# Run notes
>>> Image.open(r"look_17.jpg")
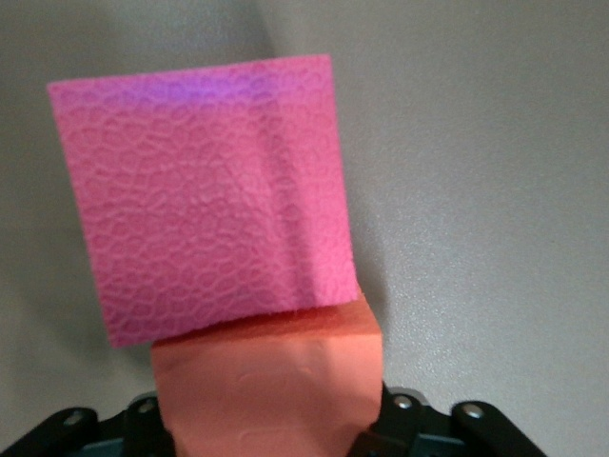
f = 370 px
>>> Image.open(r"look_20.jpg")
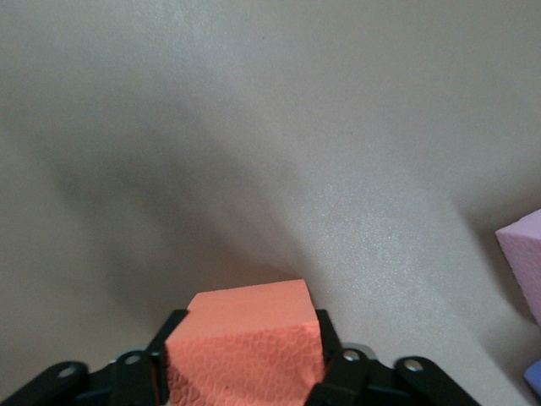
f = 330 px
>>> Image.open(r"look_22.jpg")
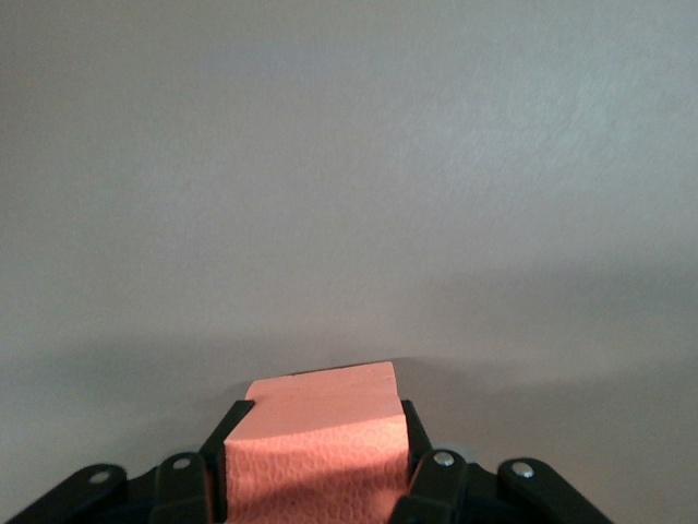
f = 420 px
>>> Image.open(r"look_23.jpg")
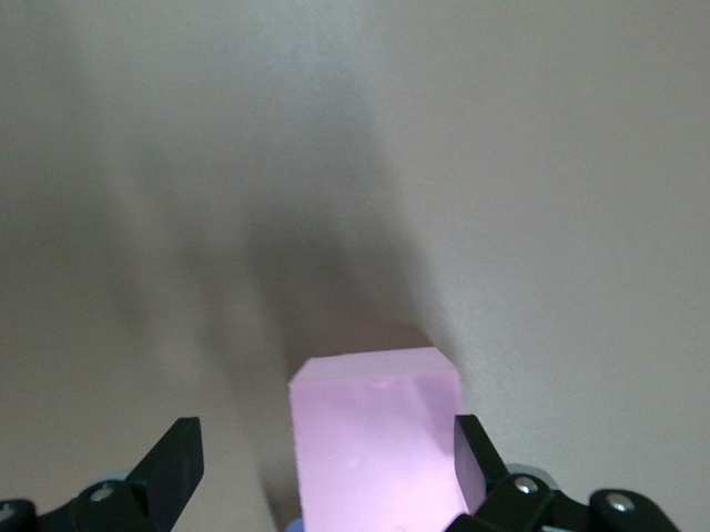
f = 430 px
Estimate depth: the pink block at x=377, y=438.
Approximately 15.3 centimetres.
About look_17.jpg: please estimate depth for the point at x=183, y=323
Approximately 8.4 centimetres.
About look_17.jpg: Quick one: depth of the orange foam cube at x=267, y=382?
Approximately 9.7 centimetres.
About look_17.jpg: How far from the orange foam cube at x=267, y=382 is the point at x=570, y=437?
Approximately 15.6 centimetres.
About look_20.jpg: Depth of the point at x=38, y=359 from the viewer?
Approximately 17.6 centimetres.
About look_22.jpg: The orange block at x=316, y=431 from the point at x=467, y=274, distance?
Approximately 11.0 centimetres.
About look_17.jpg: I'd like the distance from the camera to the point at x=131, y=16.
Approximately 13.4 centimetres.
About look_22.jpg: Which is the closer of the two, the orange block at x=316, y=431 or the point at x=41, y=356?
The orange block at x=316, y=431.
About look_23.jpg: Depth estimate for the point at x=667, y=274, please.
Approximately 21.0 centimetres.
